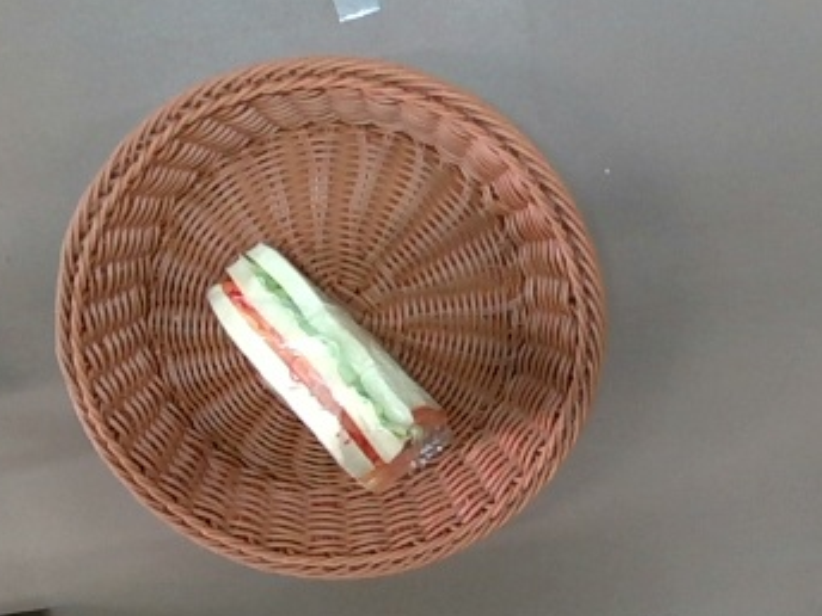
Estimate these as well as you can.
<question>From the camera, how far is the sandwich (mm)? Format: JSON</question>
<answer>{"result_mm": 473}</answer>
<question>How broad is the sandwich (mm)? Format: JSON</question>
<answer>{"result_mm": 55}</answer>
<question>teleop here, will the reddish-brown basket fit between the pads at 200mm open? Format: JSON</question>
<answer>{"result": false}</answer>
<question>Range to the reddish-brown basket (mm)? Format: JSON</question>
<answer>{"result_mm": 529}</answer>
